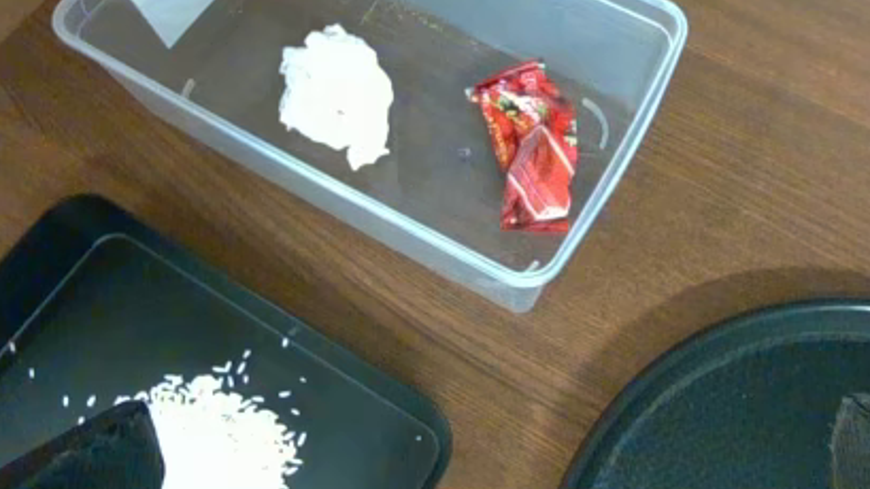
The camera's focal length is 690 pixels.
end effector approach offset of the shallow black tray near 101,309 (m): 0.26
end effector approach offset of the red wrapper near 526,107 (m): 0.34
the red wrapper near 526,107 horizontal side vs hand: right
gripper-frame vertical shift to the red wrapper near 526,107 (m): down by 0.07
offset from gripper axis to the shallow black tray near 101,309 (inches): left by 9, down by 7
